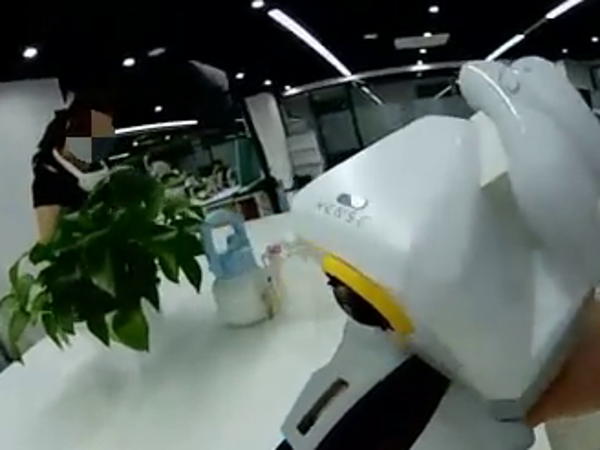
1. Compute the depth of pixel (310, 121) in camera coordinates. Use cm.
Around 576.5 centimeters.
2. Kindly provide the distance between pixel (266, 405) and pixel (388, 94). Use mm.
Approximately 5860 millimeters.
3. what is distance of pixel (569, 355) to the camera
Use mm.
Around 88 millimeters.
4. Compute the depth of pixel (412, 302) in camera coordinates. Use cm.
Its depth is about 7.3 centimeters.
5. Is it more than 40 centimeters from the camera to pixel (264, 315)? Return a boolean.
true
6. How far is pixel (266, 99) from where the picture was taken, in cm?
It's about 563.4 centimeters away.
